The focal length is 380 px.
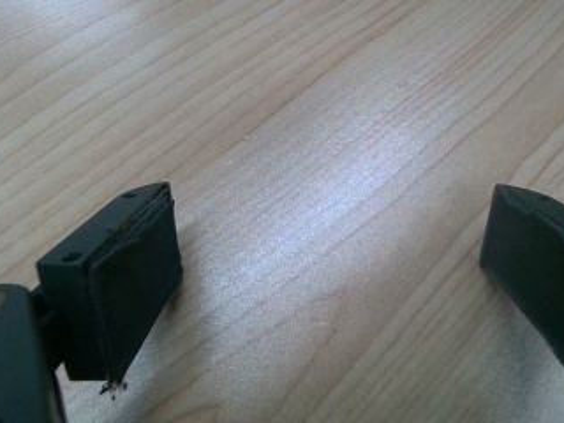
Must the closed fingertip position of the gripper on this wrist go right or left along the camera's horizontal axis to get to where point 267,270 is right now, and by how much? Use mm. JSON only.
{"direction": "left", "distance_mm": 21}

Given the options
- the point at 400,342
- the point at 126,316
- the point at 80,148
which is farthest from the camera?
the point at 80,148

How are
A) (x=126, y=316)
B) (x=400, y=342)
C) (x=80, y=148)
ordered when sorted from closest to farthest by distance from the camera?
(x=126, y=316), (x=400, y=342), (x=80, y=148)

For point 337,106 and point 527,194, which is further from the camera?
point 337,106

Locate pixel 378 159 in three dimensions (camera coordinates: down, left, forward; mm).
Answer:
(-16, -30, 115)

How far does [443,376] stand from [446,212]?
0.044m

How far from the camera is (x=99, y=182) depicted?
115 millimetres

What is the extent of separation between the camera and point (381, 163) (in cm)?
11.5

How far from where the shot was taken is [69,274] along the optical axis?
63 millimetres

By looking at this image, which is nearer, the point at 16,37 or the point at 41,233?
the point at 41,233

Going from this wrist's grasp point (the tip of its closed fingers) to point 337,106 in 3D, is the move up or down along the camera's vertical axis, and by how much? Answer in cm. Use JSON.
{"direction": "up", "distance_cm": 3.6}

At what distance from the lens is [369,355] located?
0.093 m

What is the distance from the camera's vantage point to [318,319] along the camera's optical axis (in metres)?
0.097

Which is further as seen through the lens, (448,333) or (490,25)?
(490,25)

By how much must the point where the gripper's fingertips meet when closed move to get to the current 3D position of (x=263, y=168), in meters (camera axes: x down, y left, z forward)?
(-0.015, 0.023, 0.005)

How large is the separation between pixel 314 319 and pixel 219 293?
2.6cm

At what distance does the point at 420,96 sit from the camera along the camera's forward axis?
12.5cm

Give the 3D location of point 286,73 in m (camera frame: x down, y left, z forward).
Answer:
(-0.047, -0.002, 0.130)

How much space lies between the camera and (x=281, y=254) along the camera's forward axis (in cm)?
10.4

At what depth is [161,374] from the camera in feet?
0.306

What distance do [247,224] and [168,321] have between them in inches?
1.27

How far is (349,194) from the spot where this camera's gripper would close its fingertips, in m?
0.007

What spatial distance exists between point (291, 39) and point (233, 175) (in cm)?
5.8

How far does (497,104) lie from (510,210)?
5.9 cm

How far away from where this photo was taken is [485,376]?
0.294 feet

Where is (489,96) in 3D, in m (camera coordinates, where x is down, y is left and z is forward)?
(-0.039, -0.070, 0.124)

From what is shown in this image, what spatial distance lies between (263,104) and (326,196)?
38 millimetres
